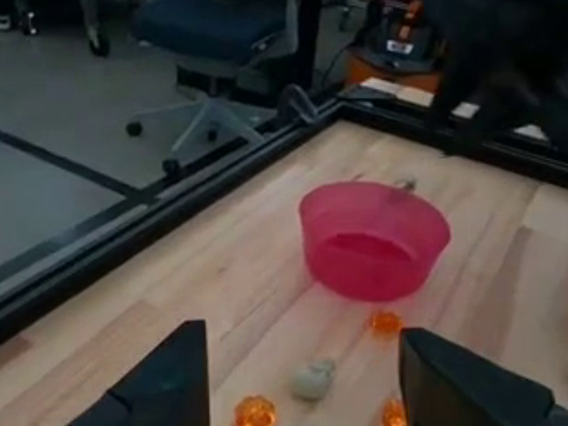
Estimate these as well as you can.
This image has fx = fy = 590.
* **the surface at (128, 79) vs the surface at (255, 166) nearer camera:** surface at (255, 166)
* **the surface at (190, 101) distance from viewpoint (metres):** 2.94
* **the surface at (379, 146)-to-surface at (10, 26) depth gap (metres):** 3.03
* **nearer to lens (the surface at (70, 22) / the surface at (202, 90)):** surface at (202, 90)
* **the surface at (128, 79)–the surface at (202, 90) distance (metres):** 0.52
